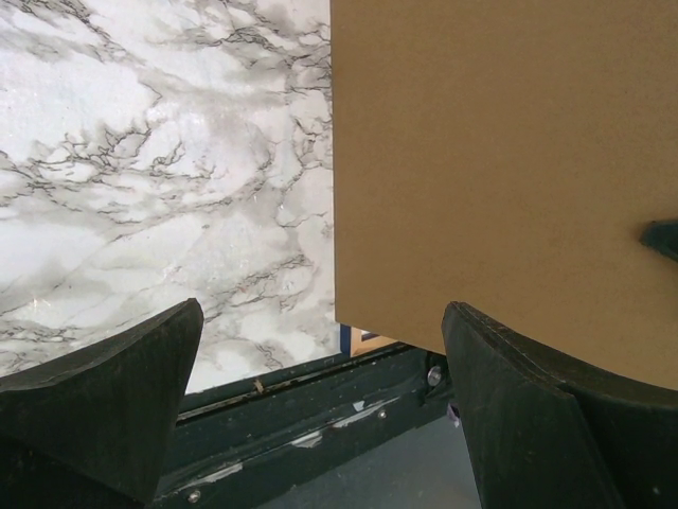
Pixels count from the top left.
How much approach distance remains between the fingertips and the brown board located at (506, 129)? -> Roughly 7.1 in
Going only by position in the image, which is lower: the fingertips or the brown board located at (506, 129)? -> The fingertips
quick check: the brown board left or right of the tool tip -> Right
